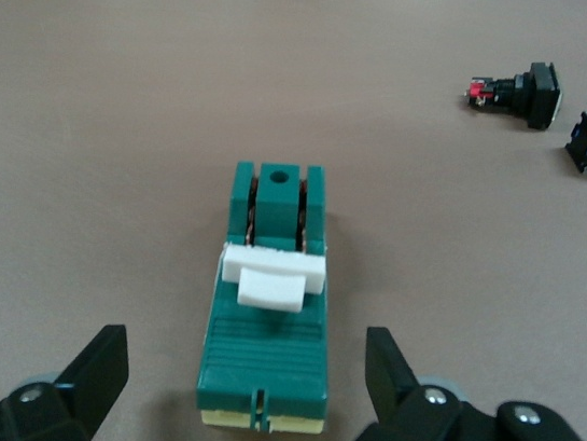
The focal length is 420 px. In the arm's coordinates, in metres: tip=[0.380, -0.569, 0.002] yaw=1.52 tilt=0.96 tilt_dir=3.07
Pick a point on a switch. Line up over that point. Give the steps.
Switch: pixel (269, 303)
Spot straight below the gripper: (246, 351)
Offset right in the image ≈ 0.009 m
Offset up in the image ≈ -0.001 m
Image right, in the arm's axes = (cos(yaw), sin(yaw)) = (cos(1.52), sin(1.52)) = (0.051, 0.999)
Image up, in the arm's axes = (-sin(yaw), cos(yaw)) = (-0.999, 0.051)
Move = offset right · image right + offset up · image up = 0.009 · (0.051, 0.999) + (-0.001) · (-0.999, 0.051) = (0.001, 0.009) m
Target = tip + move = (0.380, -0.569) + (0.001, 0.009) = (0.381, -0.560) m
Length of the move = √(0.001² + 0.009²) = 0.009 m
Already lined up (within 0.02 m)? 0.009 < 0.02, so yes
